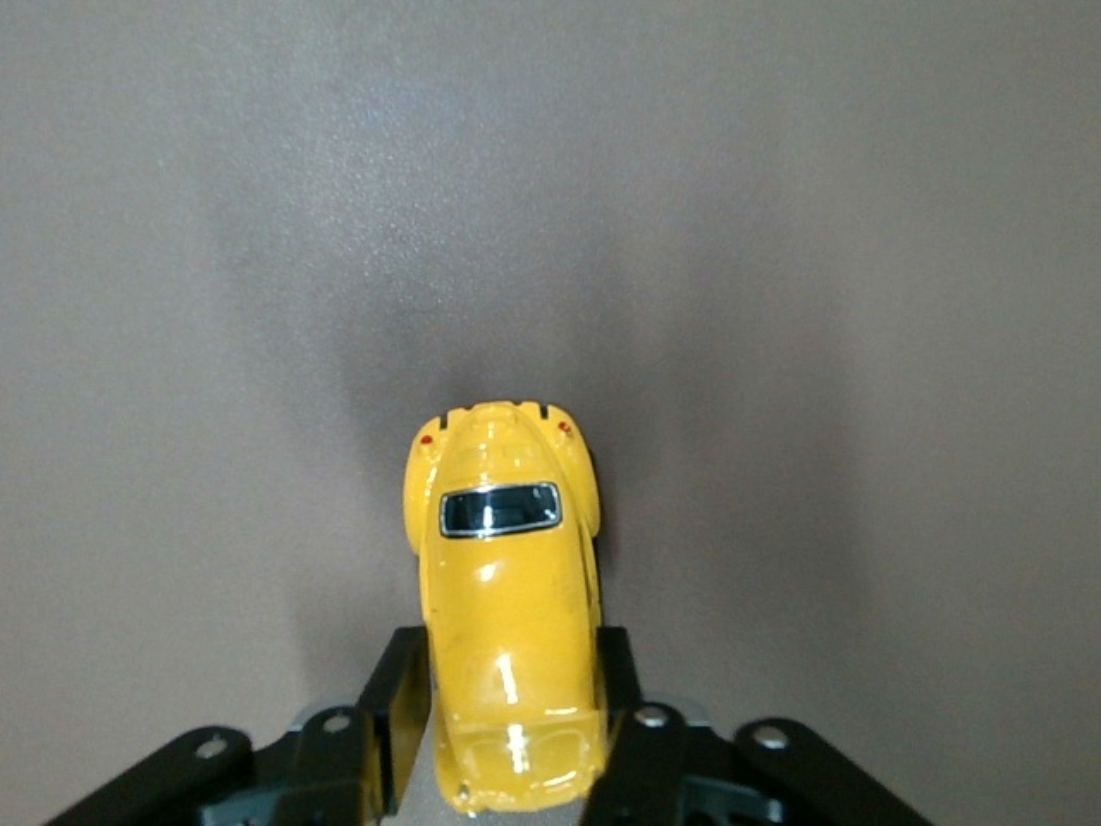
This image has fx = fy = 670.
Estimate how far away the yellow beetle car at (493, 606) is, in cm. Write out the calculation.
Real size ~ 3.9 cm
Edges: (423, 610), (598, 601)
Size in pixels = sqrt((598 - 423)**2 + (610 - 601)**2) = 175 px
Distance = focal length * real size / size in pixels = 670 * 3.9 / 175 = 14.9 cm
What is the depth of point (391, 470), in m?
0.174
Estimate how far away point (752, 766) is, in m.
0.104
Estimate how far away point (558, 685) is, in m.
0.141
